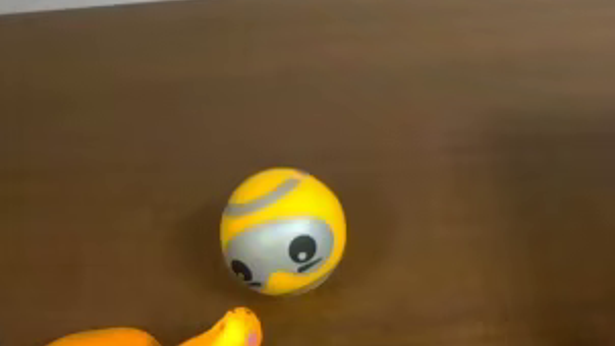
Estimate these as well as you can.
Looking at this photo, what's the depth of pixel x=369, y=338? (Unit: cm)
30.0 cm
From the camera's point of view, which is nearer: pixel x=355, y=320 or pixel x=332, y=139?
pixel x=355, y=320
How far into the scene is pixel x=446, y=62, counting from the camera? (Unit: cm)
47.9 cm
